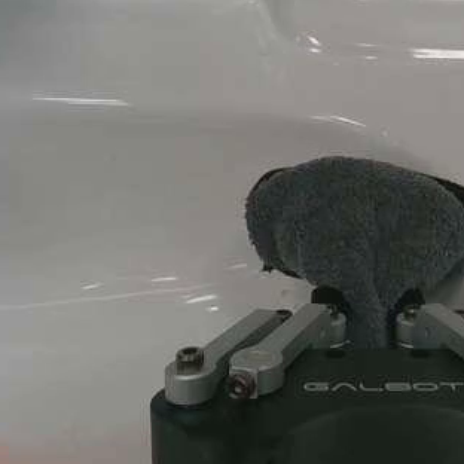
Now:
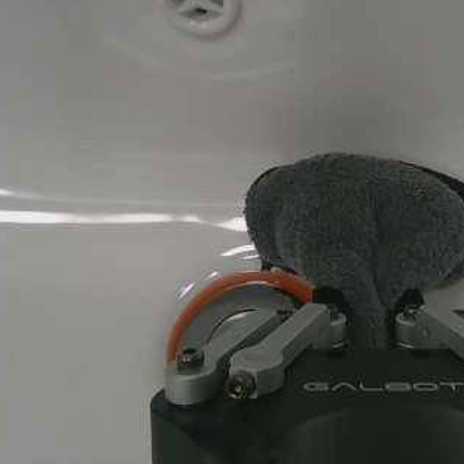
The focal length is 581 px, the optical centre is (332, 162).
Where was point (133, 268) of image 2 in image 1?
out of view
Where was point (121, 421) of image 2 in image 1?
out of view
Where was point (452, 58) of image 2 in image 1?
[76, 207]
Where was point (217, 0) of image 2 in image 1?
out of view
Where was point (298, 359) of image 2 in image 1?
on the gripper
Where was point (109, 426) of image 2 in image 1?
out of view
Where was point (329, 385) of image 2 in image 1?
on the gripper
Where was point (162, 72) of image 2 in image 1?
out of view
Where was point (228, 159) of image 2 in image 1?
out of view
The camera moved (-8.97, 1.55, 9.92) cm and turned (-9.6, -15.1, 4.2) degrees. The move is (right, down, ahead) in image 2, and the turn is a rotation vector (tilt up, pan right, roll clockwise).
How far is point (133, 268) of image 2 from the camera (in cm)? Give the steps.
In image 1: out of view, so can't triangulate
Depth by eye ≈ 25.5 cm
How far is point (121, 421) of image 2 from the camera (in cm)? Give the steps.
In image 1: out of view, so can't triangulate
Depth by eye ≈ 22.8 cm
